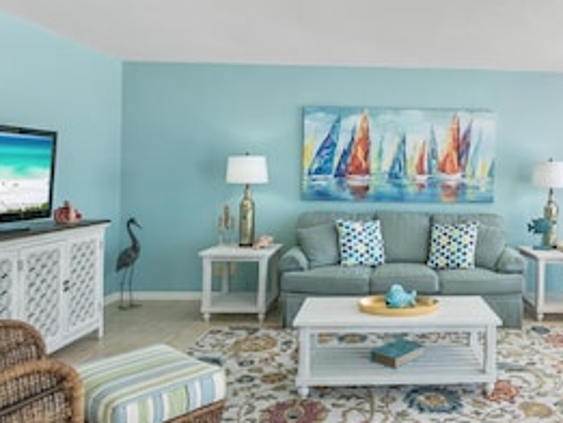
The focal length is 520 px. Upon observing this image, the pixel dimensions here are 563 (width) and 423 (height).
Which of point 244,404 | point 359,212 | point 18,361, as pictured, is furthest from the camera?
point 359,212

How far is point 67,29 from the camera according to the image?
474 centimetres

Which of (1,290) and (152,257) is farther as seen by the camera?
(152,257)

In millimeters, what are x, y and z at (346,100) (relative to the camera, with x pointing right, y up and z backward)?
(741, 1151, -5443)

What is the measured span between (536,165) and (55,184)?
432cm

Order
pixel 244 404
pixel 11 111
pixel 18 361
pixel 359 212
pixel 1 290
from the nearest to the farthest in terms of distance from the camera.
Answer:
pixel 18 361 → pixel 244 404 → pixel 1 290 → pixel 11 111 → pixel 359 212

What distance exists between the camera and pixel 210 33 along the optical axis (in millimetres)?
4536

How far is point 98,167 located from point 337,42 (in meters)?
2.62

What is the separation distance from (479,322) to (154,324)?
3.07 meters

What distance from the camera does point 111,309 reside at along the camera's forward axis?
5672 millimetres

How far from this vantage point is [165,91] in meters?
5.84

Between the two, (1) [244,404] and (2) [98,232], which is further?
(2) [98,232]

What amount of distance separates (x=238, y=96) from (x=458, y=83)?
89.9 inches

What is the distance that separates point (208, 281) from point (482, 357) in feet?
8.69

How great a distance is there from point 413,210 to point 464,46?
1745 mm

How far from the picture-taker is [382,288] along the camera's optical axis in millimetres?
4439

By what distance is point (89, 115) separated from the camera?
5.42 meters

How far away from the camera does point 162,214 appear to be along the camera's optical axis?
592 cm

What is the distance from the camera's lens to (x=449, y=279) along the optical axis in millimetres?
4350

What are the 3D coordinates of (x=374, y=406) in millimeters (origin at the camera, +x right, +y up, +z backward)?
(552, -1106, -2887)

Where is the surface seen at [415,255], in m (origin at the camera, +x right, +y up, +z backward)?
(1.38, -0.44, -5.03)

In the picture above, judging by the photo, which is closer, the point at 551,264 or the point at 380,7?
the point at 380,7
